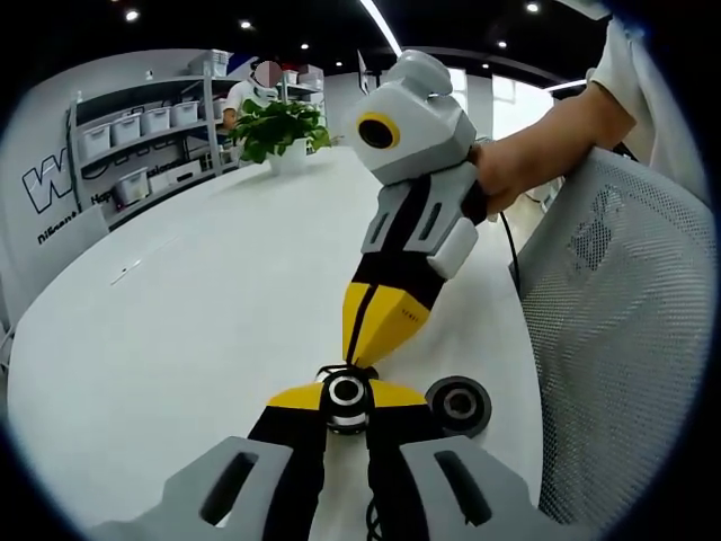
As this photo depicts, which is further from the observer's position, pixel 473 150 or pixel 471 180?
pixel 473 150

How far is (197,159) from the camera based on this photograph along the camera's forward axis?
6.493ft

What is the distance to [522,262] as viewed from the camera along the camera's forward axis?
24.0 centimetres

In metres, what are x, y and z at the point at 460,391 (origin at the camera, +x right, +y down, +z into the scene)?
(0.060, 0.067, 0.117)

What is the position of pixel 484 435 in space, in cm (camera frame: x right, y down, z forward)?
(7.8, 9.7, 10.5)

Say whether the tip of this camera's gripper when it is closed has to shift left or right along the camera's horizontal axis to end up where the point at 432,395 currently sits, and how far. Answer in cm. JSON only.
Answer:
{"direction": "right", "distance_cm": 3.9}

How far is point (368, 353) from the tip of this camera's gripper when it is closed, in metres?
0.019

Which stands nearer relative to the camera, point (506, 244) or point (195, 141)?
point (506, 244)

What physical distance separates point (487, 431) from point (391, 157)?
18.4cm

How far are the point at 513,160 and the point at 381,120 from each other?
11.1 cm

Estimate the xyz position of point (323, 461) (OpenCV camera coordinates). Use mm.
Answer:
(-18, 103, 102)

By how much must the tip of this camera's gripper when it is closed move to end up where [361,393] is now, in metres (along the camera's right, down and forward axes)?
(-0.001, 0.007, 0.006)

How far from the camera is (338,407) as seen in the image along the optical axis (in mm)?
117

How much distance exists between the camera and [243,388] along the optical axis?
5.57 inches

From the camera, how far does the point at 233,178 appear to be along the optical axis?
900mm

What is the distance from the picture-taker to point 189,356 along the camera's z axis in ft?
0.527

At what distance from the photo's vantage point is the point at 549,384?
135 millimetres

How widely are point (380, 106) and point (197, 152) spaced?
9.739 ft

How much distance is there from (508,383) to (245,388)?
0.187 meters

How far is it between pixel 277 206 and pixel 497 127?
5.622 m

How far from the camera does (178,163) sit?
1902 millimetres

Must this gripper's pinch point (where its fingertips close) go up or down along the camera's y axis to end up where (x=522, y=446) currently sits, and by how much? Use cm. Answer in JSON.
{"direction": "down", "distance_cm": 4.7}

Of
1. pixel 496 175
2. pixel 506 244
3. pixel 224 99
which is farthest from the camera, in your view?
pixel 224 99

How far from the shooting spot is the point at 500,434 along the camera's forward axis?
103 millimetres

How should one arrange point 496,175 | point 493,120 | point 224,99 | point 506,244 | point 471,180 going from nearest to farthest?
point 471,180
point 496,175
point 506,244
point 224,99
point 493,120

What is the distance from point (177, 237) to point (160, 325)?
0.288 metres

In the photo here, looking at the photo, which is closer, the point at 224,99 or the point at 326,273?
the point at 326,273
